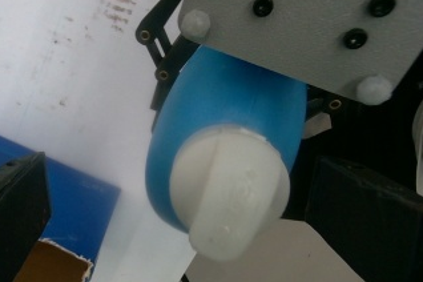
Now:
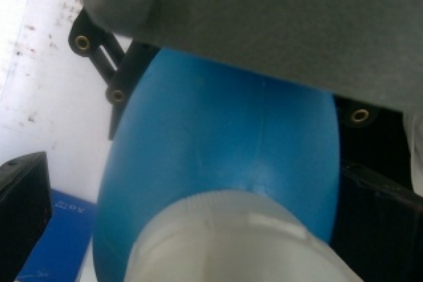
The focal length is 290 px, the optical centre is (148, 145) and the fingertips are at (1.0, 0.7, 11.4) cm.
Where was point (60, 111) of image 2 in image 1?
[89, 97]
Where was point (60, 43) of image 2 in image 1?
[95, 34]
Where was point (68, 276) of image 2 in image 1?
[92, 242]
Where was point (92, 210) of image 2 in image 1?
[112, 190]
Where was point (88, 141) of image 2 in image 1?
[113, 126]
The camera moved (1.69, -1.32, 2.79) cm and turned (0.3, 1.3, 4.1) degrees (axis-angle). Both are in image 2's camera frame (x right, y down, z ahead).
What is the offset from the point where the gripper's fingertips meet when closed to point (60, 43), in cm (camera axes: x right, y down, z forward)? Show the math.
In image 1: (95, 34)
Lens distortion: small
Corrected for the turn = (95, 34) rotated by (-0.3, -1.3, -4.1) degrees = (81, 40)
Parallax in x = 81 - 60 = 21 px
Pixels from centre = 81 - 148 = -67 px
Depth = (focal length * move right - pixels from centre * move ahead) / parallax = (290 * 1.69 - (-67) * 2.79) / 21 = (490.1 - (-186.93)) / 21 = 677.03 / 21 = 32.2 cm
Right of the camera = (x - centre x) * depth / focal length = (60 - 148) * 32.2 / 290 = -9.8 cm
Down from the camera = (y - centre y) * depth / focal length = (43 - 145) * 32.2 / 290 = -11.3 cm
From the fingertips = (right, down, depth) - fingertips = (-9.8, -11.3, 32.2) - (1.0, 0.7, 11.4) = (-10.8, -12.0, 20.8) cm
Between the fingers? no
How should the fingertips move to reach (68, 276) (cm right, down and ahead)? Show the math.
In image 1: (92, 242)
Lens distortion: small
Corrected for the turn = (92, 242) rotated by (-0.3, -1.3, -4.1) degrees = (92, 248)
Parallax in y = 248 - 276 = -28 px
Pixels from centre = 248 - 145 = 103 px
Depth = (focal length * move down - pixels from centre * move ahead) / parallax = (290 * (-1.32) - 103 * 2.79) / (-28) = (-382.8 - 287.37) / (-28) = -670.17 / (-28) = 23.9 cm
Right of the camera = (x - centre x) * depth / focal length = (68 - 148) * 23.9 / 290 = -6.6 cm
Down from the camera = (y - centre y) * depth / focal length = (276 - 145) * 23.9 / 290 = 10.8 cm
From the fingertips = (right, down, depth) - fingertips = (-6.6, 10.8, 23.9) - (1.0, 0.7, 11.4) = (-7.6, 10.1, 12.5) cm
Between the fingers? no
